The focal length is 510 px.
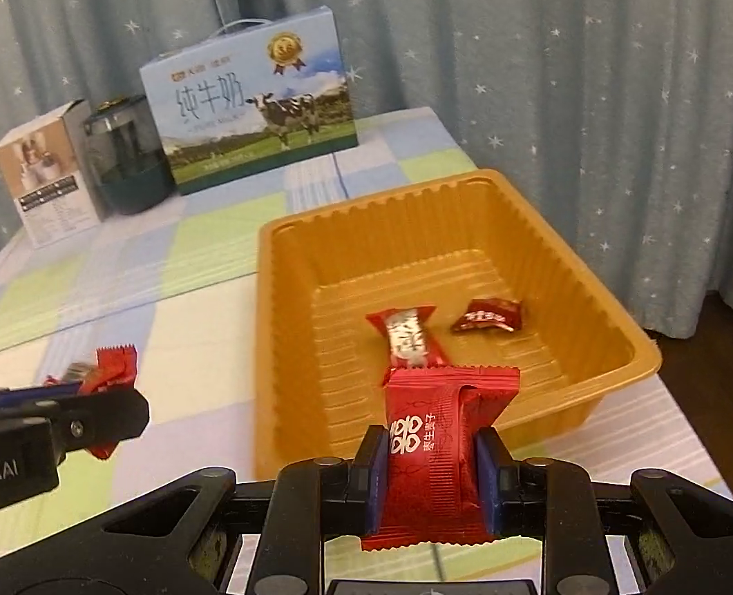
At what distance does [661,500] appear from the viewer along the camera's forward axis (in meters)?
0.07

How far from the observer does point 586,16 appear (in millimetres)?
863

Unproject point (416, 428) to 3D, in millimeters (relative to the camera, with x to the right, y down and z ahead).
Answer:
(13, 36, 138)

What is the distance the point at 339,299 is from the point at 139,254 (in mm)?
314

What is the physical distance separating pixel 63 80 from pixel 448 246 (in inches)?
31.23

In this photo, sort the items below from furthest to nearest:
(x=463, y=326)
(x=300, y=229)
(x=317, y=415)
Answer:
(x=300, y=229)
(x=463, y=326)
(x=317, y=415)

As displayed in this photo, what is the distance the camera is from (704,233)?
3.388ft

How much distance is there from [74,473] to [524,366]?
1.149 feet

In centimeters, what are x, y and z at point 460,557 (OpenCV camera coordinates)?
(4.6, 13.6, 24.2)

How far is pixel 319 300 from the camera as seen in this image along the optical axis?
1.464 ft

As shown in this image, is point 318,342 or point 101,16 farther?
point 101,16

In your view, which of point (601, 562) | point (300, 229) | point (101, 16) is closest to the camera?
point (601, 562)

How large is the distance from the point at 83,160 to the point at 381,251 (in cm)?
52.3

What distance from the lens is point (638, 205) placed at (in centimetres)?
110.8

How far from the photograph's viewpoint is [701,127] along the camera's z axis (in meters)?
0.91

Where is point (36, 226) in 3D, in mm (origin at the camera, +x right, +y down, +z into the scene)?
(-530, -115, 697)

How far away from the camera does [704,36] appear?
0.80 m

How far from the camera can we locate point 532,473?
9.5 cm

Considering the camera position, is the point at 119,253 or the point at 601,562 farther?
the point at 119,253

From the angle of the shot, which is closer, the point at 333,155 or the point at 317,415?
the point at 317,415

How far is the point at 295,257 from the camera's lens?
0.44 meters

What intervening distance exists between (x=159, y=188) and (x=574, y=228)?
934mm

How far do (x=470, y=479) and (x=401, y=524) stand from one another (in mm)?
23
